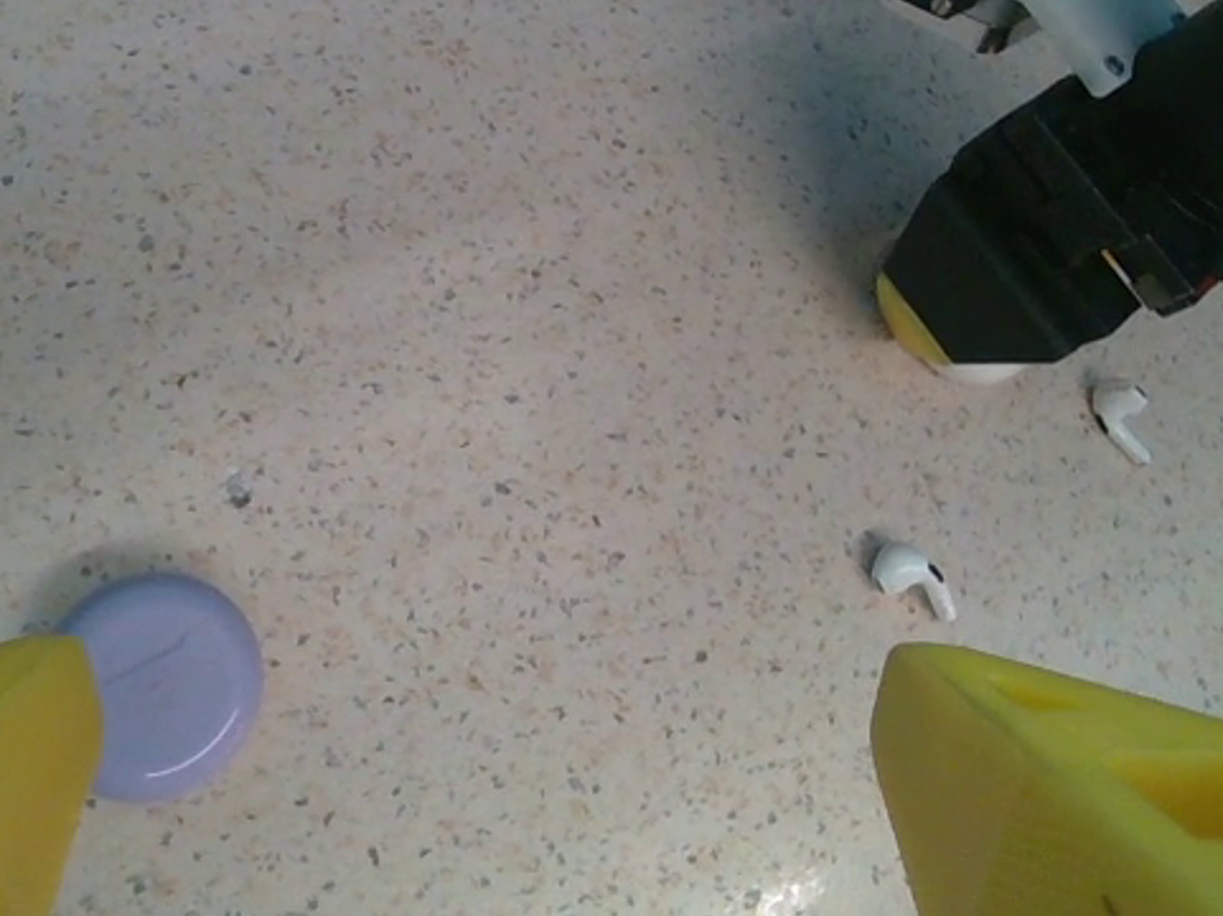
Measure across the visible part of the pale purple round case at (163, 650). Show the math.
Physical size ≈ 4.9 cm
Edge pixels: (148, 572), (192, 792)
Apparent size = √((192 − 148)² + (792 − 572)²) = 224 px
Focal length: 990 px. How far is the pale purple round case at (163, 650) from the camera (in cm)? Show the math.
Distance = focal length × physical size / apparent size = 990 × 4.9 / 224 = 21.7 cm
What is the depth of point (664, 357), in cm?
30.8
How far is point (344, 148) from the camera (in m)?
0.295
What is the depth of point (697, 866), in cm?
26.1
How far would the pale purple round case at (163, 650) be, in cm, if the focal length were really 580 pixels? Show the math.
Distance = focal length × physical size / apparent size = 580 × 4.9 / 224 = 12.7 cm
